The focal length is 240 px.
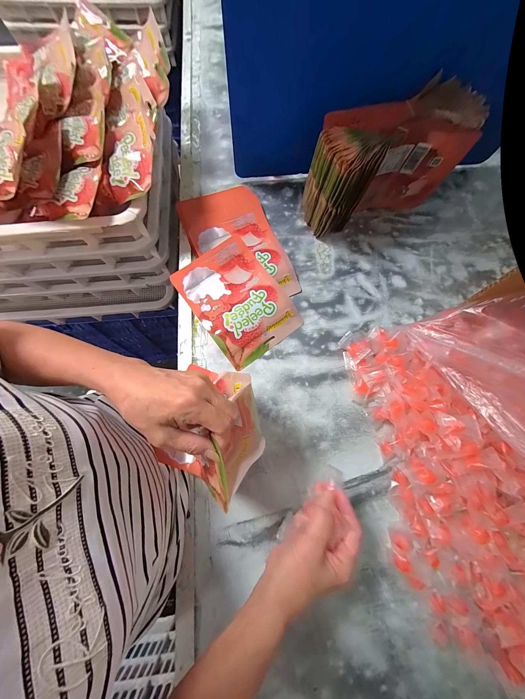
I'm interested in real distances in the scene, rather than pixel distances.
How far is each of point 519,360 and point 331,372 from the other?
0.246 m

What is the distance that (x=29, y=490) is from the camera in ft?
0.586

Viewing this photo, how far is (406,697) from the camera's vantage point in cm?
30.3

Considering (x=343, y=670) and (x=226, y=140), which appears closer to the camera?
(x=343, y=670)

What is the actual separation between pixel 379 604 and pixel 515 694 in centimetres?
17.4

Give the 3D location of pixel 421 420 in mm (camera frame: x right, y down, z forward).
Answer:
(235, 105, 356)

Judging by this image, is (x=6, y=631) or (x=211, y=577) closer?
(x=6, y=631)

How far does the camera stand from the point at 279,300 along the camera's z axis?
439mm

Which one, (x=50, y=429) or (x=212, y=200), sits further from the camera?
(x=212, y=200)

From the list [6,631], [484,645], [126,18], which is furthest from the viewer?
[126,18]

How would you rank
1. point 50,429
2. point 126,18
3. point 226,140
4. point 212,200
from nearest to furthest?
point 50,429 < point 212,200 < point 226,140 < point 126,18

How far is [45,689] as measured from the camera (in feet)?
0.476

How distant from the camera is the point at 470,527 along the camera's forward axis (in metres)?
0.318

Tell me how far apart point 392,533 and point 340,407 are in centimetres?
19.0

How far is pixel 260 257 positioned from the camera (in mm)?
468

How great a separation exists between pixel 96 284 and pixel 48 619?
59.2cm

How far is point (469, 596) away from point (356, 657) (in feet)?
0.569

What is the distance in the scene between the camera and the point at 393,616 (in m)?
0.329

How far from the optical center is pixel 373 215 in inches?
21.08

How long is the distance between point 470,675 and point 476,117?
817mm

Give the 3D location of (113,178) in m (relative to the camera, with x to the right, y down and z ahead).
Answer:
(-0.247, -0.282, 0.399)

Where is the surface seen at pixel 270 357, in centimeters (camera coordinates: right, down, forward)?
(1.4, 1.4, 43.1)

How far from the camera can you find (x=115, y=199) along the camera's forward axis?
40.9 centimetres
